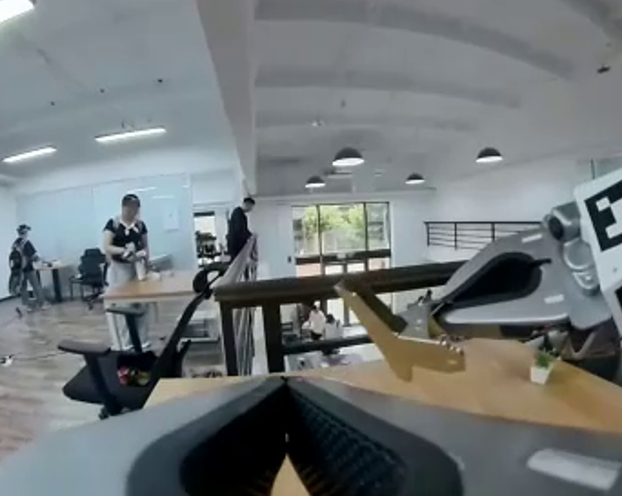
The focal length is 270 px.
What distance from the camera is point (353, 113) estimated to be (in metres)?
5.437

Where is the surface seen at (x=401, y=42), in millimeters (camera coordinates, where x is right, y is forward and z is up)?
(1376, 3431, 3019)

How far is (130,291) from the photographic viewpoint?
1937mm

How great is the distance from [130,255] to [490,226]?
767.9 cm

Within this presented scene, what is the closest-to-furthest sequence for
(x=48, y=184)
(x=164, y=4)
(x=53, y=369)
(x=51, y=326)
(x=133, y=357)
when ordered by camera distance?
(x=133, y=357) < (x=53, y=369) < (x=164, y=4) < (x=51, y=326) < (x=48, y=184)

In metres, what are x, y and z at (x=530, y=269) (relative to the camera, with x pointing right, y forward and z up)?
(0.185, 0.200, -0.018)

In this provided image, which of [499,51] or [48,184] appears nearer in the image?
[499,51]

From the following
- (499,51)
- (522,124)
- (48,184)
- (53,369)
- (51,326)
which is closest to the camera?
(53,369)

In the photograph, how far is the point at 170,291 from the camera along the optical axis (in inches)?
74.15

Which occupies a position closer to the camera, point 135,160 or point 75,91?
point 75,91

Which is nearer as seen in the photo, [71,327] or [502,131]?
[71,327]

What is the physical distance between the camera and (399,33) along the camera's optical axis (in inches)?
126.62

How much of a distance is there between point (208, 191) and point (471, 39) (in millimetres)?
5395

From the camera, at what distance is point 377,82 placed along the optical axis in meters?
4.403

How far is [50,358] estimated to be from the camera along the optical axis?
2038 mm

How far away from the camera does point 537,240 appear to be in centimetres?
19.8

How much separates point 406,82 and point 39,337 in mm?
7020

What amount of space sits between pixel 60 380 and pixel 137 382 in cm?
146.9

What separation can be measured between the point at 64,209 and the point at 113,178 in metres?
1.276

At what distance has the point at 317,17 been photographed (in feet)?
8.958

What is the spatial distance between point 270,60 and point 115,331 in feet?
13.393

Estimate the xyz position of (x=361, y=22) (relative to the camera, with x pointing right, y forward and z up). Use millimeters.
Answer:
(670, 2841, 2798)

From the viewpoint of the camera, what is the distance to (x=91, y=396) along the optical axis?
97.4 centimetres
